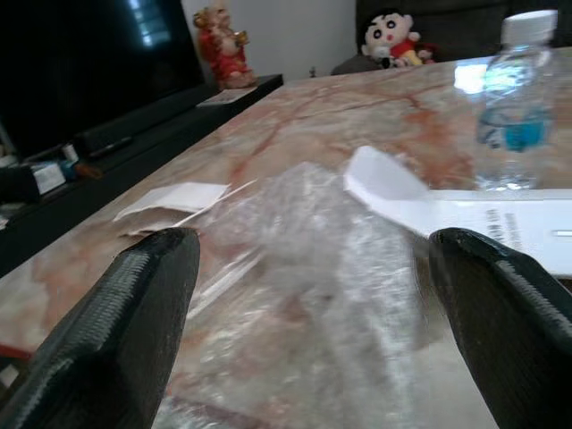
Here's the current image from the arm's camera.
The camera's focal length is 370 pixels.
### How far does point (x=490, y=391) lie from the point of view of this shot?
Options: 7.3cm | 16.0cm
7.3cm

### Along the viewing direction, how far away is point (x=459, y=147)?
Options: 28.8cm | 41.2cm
41.2cm

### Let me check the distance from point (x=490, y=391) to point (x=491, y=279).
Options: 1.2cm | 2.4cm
2.4cm

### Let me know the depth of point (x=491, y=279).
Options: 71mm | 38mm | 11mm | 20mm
71mm

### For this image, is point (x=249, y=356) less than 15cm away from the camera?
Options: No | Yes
No

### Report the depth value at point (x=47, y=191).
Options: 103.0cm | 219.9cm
103.0cm

